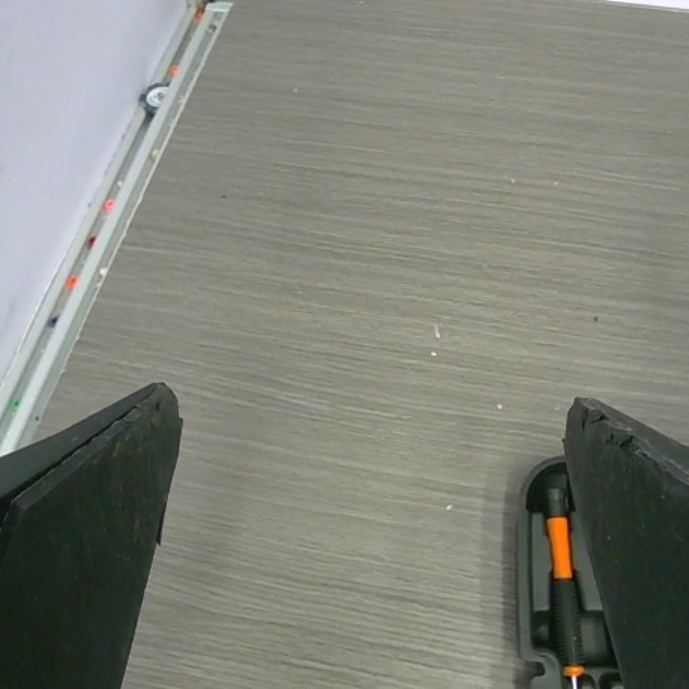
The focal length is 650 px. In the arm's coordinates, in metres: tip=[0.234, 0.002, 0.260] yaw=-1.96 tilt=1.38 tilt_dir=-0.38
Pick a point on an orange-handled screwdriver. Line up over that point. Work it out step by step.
Orange-handled screwdriver: at (568, 640)
Going straight down, the gripper lands at: (386, 575)
Gap right in the image: about 0.093 m
Gap up in the image: about -0.035 m
Image right, in the arm's axes = (cos(yaw), sin(yaw)) = (cos(-1.96), sin(-1.96)) = (-0.379, -0.925)
Image up, in the arm's axes = (-sin(yaw), cos(yaw)) = (0.925, -0.379)
Move = gap right * image right + gap up * image up = 0.093 * (-0.379, -0.925) + (-0.035) * (0.925, -0.379) = (-0.068, -0.073) m
Target = tip + move = (0.234, 0.002) + (-0.068, -0.073) = (0.166, -0.071) m
Distance to move = sqrt((-0.068)^2 + (-0.073)^2) = 0.100 m
Lined up to begin with (within 0.02 m)? 0.100 >= 0.02, so no
